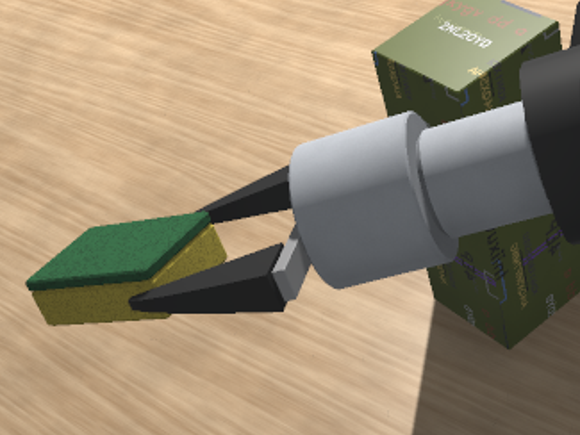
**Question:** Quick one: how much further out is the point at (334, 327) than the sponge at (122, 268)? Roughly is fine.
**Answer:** 23 centimeters.

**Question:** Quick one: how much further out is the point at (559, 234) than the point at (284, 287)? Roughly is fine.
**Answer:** 21 centimeters.

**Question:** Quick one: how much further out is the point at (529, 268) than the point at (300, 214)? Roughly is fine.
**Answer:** 19 centimeters.

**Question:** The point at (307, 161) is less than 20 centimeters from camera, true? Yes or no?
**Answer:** No.

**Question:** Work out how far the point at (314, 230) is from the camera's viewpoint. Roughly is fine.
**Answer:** 50 centimeters.

